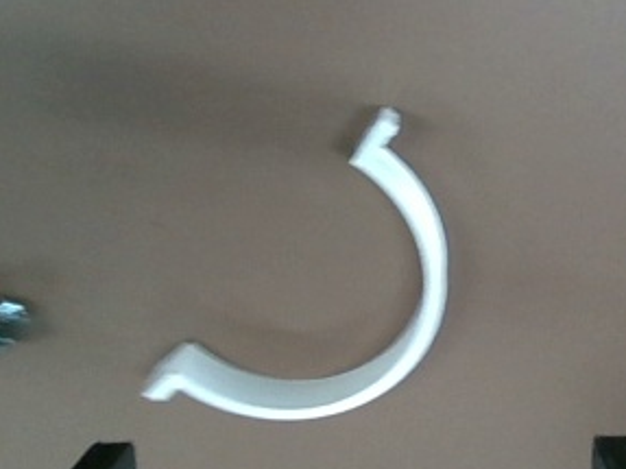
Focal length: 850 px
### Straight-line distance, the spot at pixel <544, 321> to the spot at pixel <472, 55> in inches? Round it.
approx. 6 inches

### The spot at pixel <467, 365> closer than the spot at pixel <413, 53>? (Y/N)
N

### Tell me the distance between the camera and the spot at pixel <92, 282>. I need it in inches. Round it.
approx. 18 inches

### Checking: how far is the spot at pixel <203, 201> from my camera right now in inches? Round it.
approx. 17 inches

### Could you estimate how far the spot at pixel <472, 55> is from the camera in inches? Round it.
approx. 15 inches

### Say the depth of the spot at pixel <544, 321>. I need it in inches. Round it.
approx. 17 inches

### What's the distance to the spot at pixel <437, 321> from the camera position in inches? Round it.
approx. 17 inches

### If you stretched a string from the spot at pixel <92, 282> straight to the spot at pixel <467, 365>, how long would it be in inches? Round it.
approx. 8 inches

